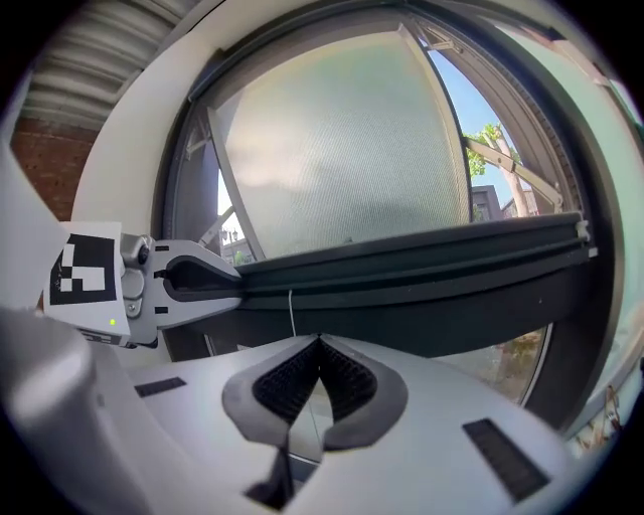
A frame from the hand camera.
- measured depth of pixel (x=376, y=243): 12.8 centimeters
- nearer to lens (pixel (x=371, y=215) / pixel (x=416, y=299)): Pixel (x=416, y=299)
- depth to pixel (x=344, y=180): 43.8 centimeters
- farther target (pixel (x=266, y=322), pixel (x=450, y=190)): Pixel (x=450, y=190)
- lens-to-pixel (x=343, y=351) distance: 7.8 centimeters
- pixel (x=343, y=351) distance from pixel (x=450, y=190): 53.0 centimeters
